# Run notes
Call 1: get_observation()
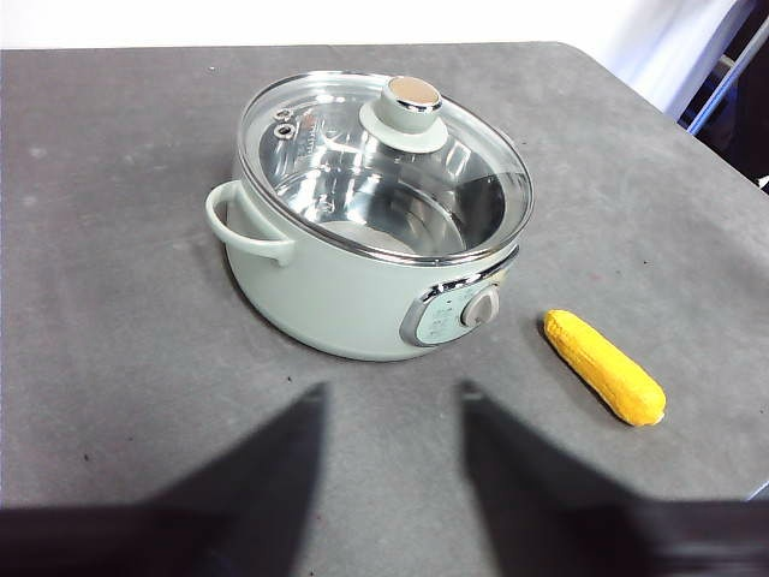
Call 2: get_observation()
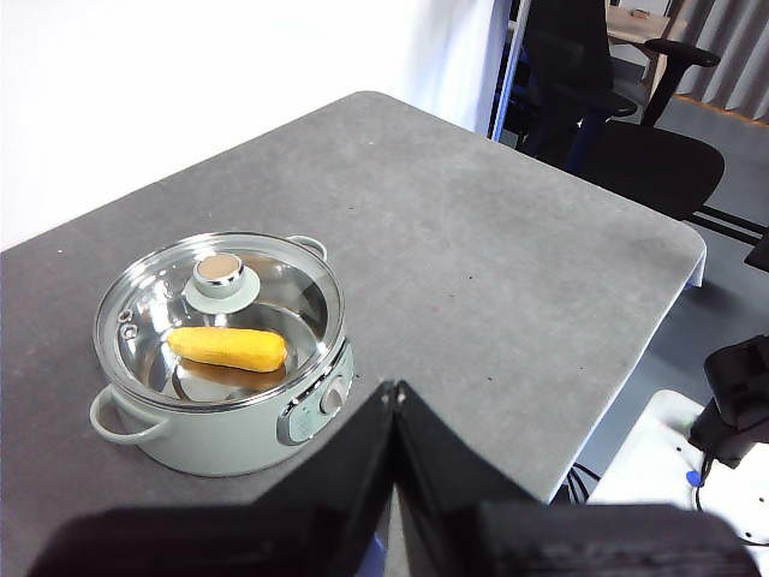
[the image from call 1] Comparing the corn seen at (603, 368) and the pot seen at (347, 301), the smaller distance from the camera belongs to the pot.
